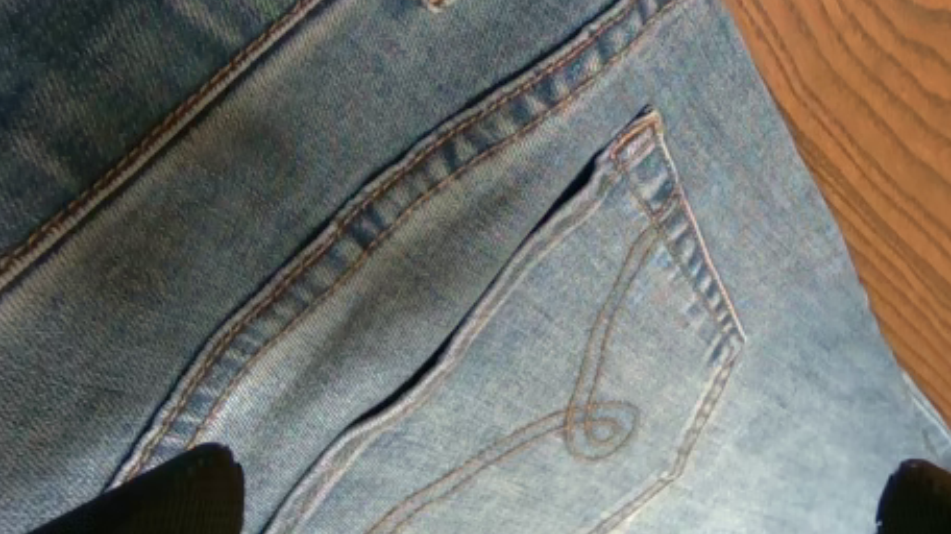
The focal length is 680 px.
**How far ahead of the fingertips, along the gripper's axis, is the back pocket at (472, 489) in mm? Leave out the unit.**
85

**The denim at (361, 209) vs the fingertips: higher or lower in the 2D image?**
higher

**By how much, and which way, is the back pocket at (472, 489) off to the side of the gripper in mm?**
left 28

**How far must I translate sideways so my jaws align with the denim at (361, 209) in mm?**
left 47

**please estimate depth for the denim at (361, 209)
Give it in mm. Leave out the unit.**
159

